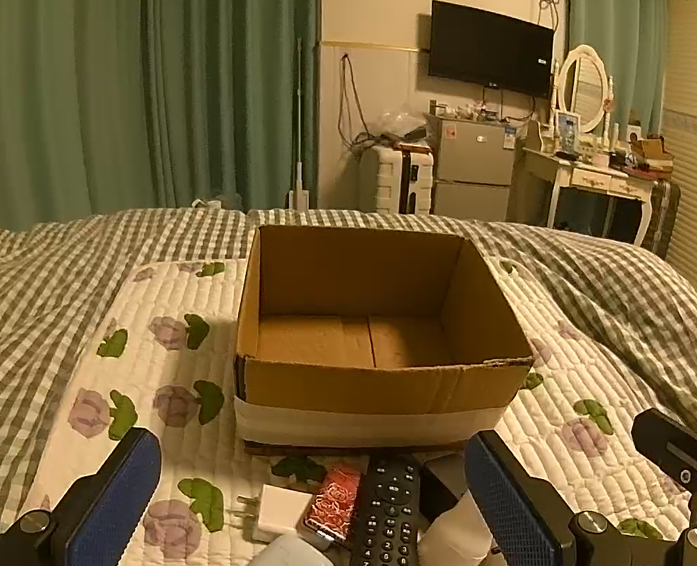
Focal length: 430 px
Point column 506, row 388 sits 11.9 in from the camera.
From where the picture was taken, point column 654, row 266 is about 19.3 in away.
For point column 442, row 93 versus point column 29, row 361, the deeper object is point column 442, row 93.
From the viewpoint of this photo, point column 441, row 271 is 18.1 in away.
Going straight from point column 442, row 93 to point column 441, row 271 covers 78.7 in.
The range from the camera to point column 186, row 331 is 16.6 in.
The straight-line distance between point column 186, row 331 and point column 29, row 361 is 6.6 in.
